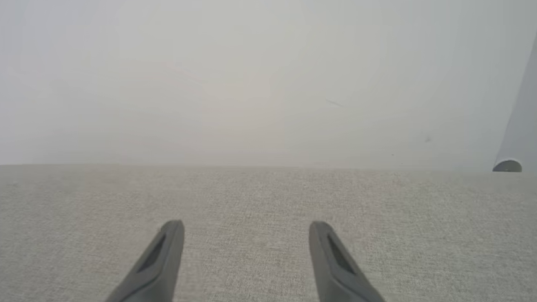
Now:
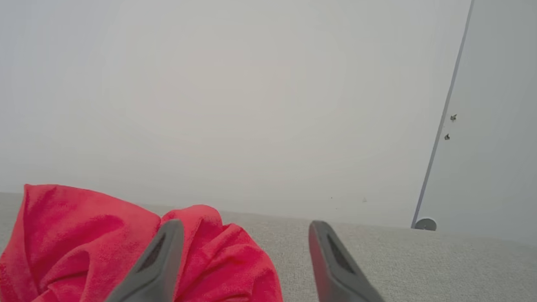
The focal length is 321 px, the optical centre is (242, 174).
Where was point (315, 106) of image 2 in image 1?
[362, 20]
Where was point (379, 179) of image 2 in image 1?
[450, 112]
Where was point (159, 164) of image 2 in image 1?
[172, 118]
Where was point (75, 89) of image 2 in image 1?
[64, 36]
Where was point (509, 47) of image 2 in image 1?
out of view
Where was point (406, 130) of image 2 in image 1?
[490, 40]
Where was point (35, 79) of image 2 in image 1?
[20, 30]
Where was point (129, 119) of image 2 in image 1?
[130, 65]
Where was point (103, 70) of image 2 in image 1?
[91, 7]
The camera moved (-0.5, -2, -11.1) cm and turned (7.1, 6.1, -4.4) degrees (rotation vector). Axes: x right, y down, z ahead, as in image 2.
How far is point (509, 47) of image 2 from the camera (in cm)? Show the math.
Same point in image 1: out of view, so can't triangulate
Depth by eye ≈ 52.4 cm
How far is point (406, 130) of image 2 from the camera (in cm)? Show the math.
Same point in image 1: (490, 40)
Lens distortion: too large to triangulate
Depth by eye ≈ 56.2 cm
